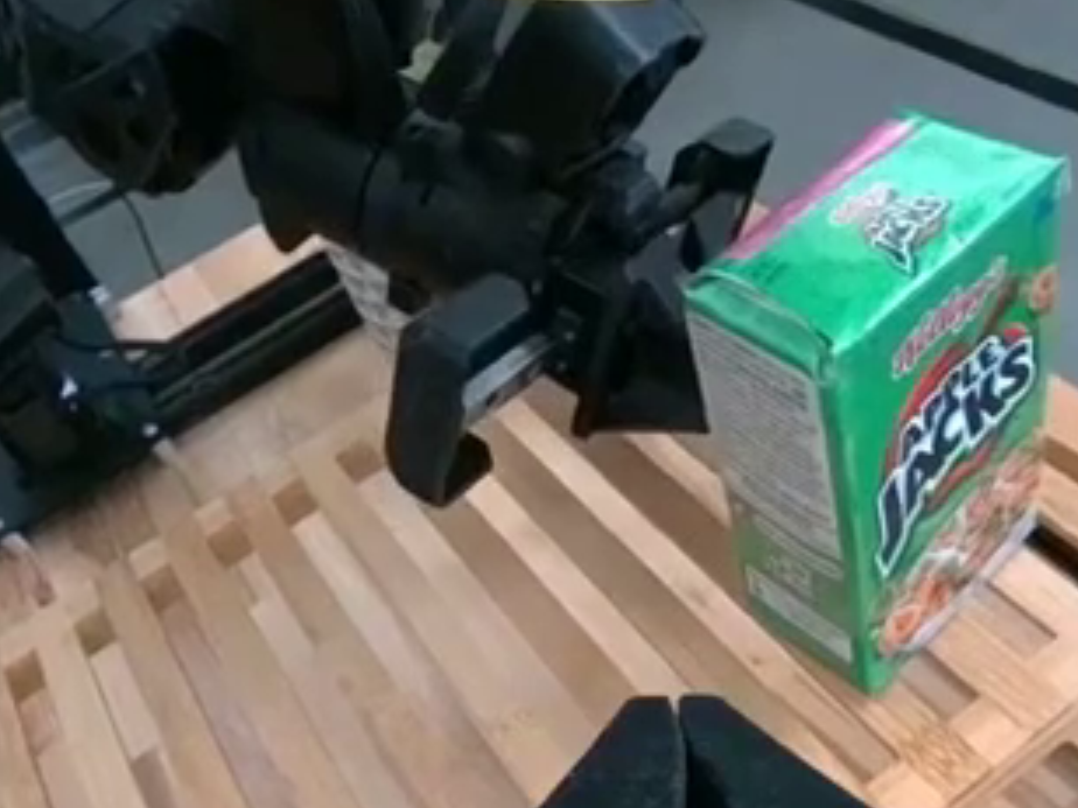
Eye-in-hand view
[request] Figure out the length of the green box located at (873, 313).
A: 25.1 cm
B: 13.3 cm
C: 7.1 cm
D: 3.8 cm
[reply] B
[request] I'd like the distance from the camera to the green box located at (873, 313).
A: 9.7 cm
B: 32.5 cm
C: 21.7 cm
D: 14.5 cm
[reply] C
